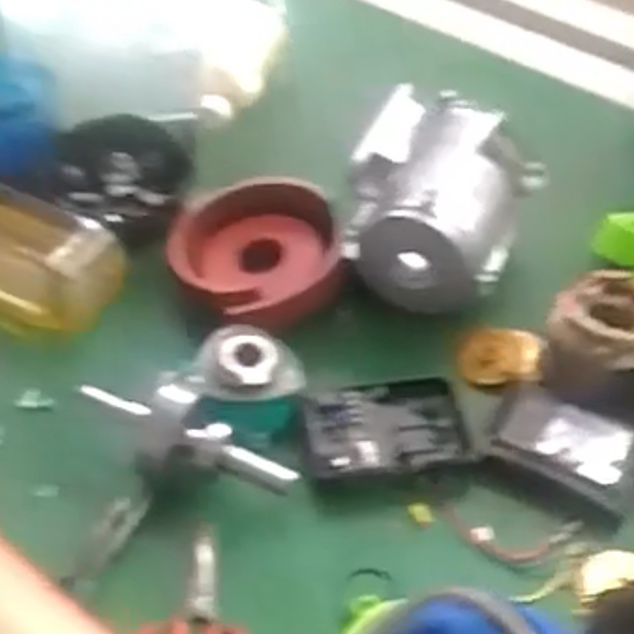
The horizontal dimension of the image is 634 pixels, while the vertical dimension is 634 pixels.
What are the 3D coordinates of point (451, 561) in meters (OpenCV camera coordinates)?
(0.098, 0.179, 0.856)

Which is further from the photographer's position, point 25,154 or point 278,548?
point 25,154

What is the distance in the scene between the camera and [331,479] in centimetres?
90.4

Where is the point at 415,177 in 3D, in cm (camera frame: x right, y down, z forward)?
(7.9, -11.3, 94.5)

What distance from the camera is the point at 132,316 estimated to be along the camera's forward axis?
3.267ft

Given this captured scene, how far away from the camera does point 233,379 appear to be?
905 mm

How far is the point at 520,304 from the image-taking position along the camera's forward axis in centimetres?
120.9

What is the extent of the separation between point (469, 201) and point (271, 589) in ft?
1.166

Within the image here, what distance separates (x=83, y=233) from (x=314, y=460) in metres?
0.290

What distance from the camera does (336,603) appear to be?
84.1cm

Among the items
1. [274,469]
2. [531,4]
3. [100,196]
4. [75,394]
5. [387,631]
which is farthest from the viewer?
[531,4]

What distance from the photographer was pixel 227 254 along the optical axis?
106.8 cm

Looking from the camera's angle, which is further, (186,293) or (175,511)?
(186,293)

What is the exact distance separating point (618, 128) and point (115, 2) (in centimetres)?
91.0

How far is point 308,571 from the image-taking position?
0.855m

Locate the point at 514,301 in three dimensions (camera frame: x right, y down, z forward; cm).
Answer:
(20.4, -1.6, 121.1)

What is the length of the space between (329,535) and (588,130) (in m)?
0.570

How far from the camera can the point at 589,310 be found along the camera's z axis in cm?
92.3

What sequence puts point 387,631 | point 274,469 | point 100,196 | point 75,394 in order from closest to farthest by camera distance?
1. point 387,631
2. point 274,469
3. point 75,394
4. point 100,196

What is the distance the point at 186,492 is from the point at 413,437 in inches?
7.22

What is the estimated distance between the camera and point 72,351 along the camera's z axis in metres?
0.967

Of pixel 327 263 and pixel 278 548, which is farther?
pixel 327 263

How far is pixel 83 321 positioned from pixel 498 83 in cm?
56.3
